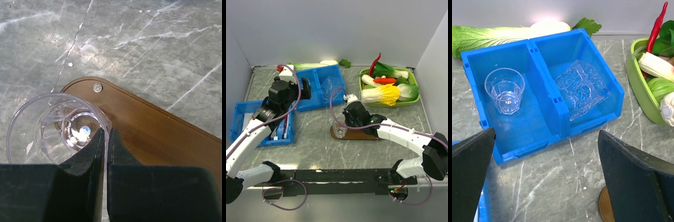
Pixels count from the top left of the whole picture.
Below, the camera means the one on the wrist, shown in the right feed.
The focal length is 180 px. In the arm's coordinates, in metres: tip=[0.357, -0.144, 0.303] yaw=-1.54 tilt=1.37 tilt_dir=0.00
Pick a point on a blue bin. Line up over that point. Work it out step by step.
Blue bin: at (516, 138)
Spot straight below the gripper: (527, 179)
Error right in the picture ≈ -0.033 m
Error up in the picture ≈ 0.090 m
Picture right, in the arm's axes = (cos(yaw), sin(yaw)) = (cos(-1.54), sin(-1.54)) = (0.031, -1.000)
Picture up, in the arm's axes = (-sin(yaw), cos(yaw)) = (1.000, 0.031)
Move = error right × picture right + error up × picture up = -0.033 × (0.031, -1.000) + 0.090 × (1.000, 0.031) = (0.089, 0.036) m
New position = tip + move = (0.357, -0.144) + (0.089, 0.036) = (0.446, -0.108) m
Distance to move = √(0.089² + 0.036²) = 0.096 m
Already lined up (within 0.02 m)? 0.096 ≥ 0.02, so no
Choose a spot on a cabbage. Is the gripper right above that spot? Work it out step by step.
Cabbage: at (484, 36)
Spot straight below the gripper: (527, 179)
Error right in the picture ≈ -0.141 m
Error up in the picture ≈ 0.325 m
Picture right, in the arm's axes = (cos(yaw), sin(yaw)) = (cos(-1.54), sin(-1.54)) = (0.031, -1.000)
Picture up, in the arm's axes = (-sin(yaw), cos(yaw)) = (1.000, 0.031)
Move = error right × picture right + error up × picture up = -0.141 × (0.031, -1.000) + 0.325 × (1.000, 0.031) = (0.321, 0.151) m
New position = tip + move = (0.357, -0.144) + (0.321, 0.151) = (0.678, 0.007) m
Distance to move = √(0.321² + 0.151²) = 0.355 m
Lined up (within 0.02 m)? 0.355 ≥ 0.02, so no
